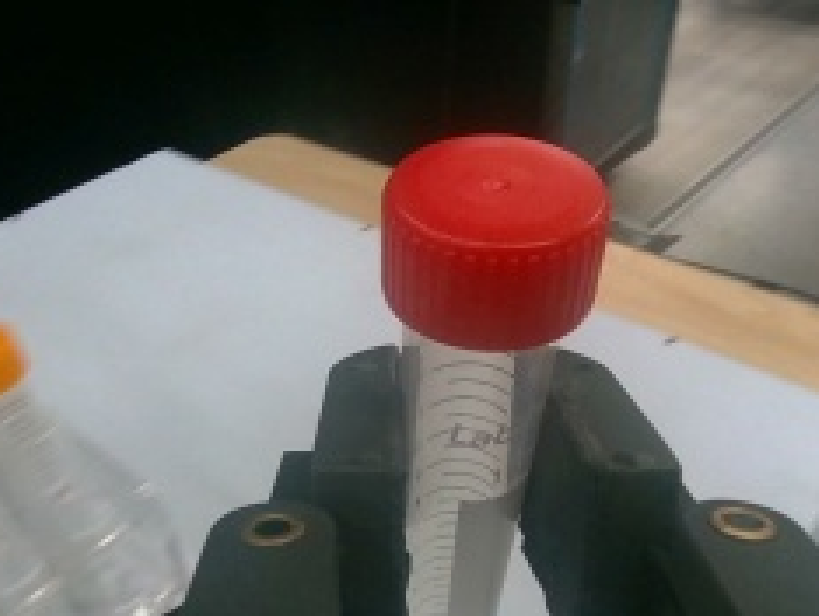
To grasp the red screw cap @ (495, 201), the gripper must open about 1.7cm.
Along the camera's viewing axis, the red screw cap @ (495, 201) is 5.9cm out.
